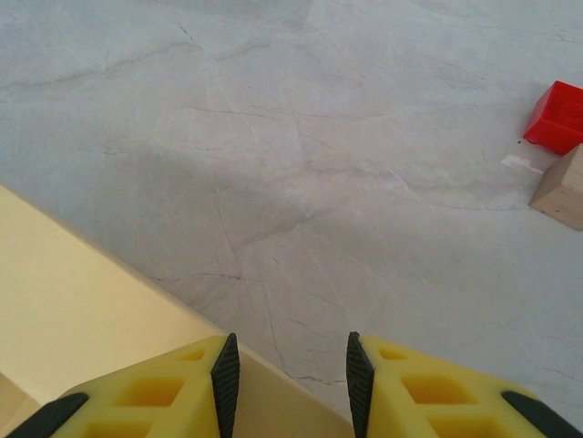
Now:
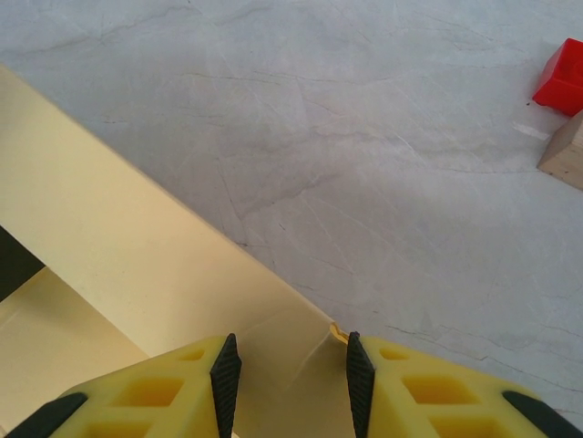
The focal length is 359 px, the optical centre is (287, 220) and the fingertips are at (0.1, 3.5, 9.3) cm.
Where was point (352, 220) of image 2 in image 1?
[346, 255]
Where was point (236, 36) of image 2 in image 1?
[235, 72]
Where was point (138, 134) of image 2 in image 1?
[136, 166]
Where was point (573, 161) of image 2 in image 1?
[563, 201]
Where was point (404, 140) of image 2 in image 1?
[398, 176]
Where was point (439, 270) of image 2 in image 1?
[432, 307]
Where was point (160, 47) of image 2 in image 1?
[162, 82]
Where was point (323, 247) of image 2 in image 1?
[316, 282]
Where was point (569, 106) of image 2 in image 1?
[559, 145]
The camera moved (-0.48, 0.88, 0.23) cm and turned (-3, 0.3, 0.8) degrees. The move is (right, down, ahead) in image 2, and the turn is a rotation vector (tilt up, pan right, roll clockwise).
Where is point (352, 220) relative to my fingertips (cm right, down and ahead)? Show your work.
Same point in image 1: (346, 255)
Lens distortion: small
Without the rotation = (346, 255) rotated by (3, -0.3, -0.8) degrees = (344, 235)
Parallax in y = 235 - 220 = 15 px
Pixels from centre = 235 - 220 = 15 px
Depth = (focal length * move down - pixels from centre * move ahead) / parallax = (359 * 0.88 - 15 * 0.23) / 15 = (315.92 - 3.45) / 15 = 312.47 / 15 = 20.8 cm
Right of the camera = (x - centre x) * depth / focal length = (352 - 287) * 20.8 / 359 = 3.8 cm
Down from the camera = (y - centre y) * depth / focal length = (220 - 220) * 20.8 / 359 = 0.0 cm
Offset = (right, down, depth) - fingertips = (3.8, 0.0, 20.8) - (0.1, 3.5, 9.3) = (3.7, -3.5, 11.5) cm
Between the fingers? no
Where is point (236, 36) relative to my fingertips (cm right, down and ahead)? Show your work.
Same point in image 1: (235, 72)
Lens distortion: small
Without the rotation = (235, 72) rotated by (3, -0.3, -0.8) degrees = (230, 50)
Parallax in y = 50 - 36 = 14 px
Pixels from centre = 50 - 220 = -170 px
Depth = (focal length * move down - pixels from centre * move ahead) / parallax = (359 * 0.88 - (-170) * 0.23) / 14 = (315.92 - (-39.1)) / 14 = 355.02 / 14 = 25.4 cm
Right of the camera = (x - centre x) * depth / focal length = (236 - 287) * 25.4 / 359 = -3.6 cm
Down from the camera = (y - centre y) * depth / focal length = (36 - 220) * 25.4 / 359 = -13.0 cm
Offset = (right, down, depth) - fingertips = (-3.6, -13.0, 25.4) - (0.1, 3.5, 9.3) = (-3.7, -16.5, 16.1) cm
Between the fingers? no
